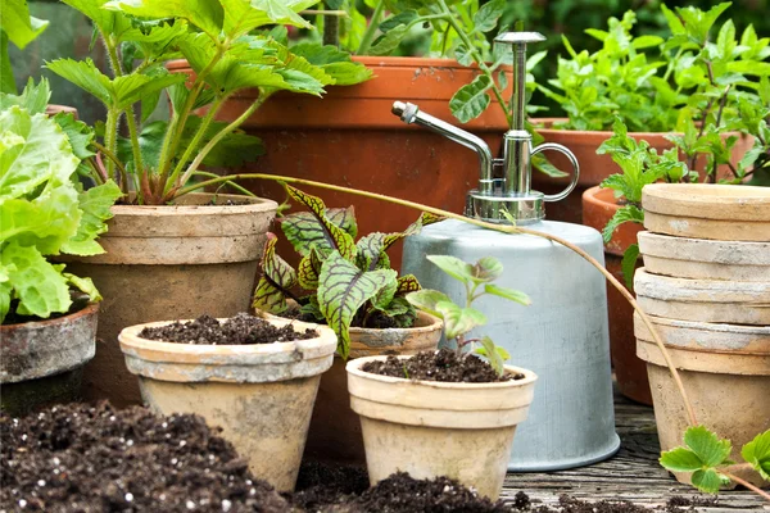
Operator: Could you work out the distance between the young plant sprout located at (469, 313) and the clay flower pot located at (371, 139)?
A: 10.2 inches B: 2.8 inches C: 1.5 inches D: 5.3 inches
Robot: A: 10.2 inches
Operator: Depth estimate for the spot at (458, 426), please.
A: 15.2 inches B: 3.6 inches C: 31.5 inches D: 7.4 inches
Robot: C: 31.5 inches
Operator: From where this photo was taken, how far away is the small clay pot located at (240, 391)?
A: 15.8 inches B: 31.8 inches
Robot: B: 31.8 inches
